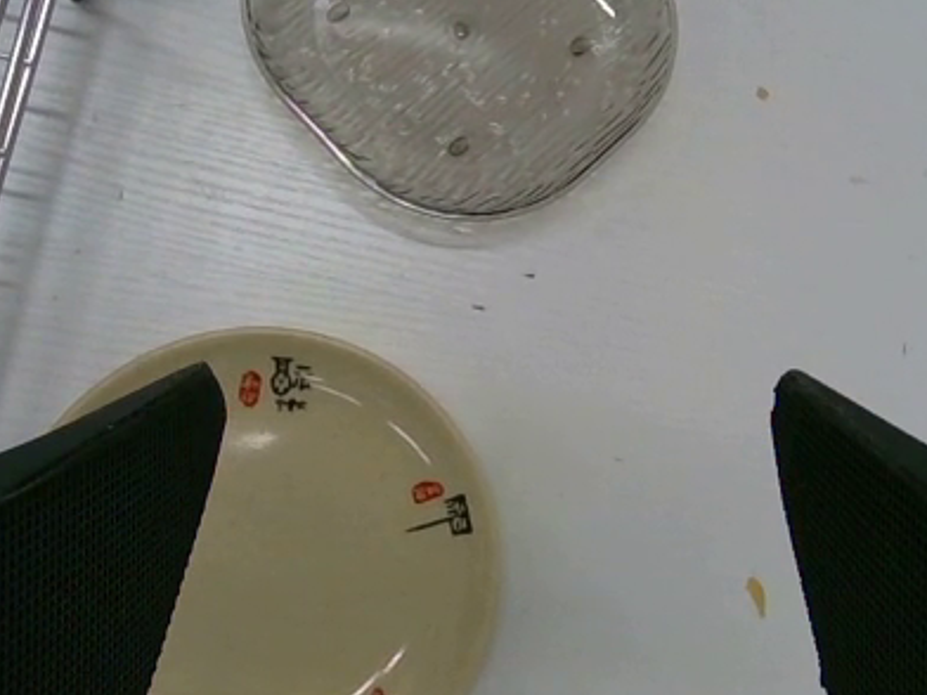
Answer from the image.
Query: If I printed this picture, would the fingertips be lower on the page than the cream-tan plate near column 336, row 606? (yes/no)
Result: no
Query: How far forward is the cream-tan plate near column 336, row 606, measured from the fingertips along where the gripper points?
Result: 0.029 m
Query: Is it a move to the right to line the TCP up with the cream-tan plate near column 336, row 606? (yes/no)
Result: no
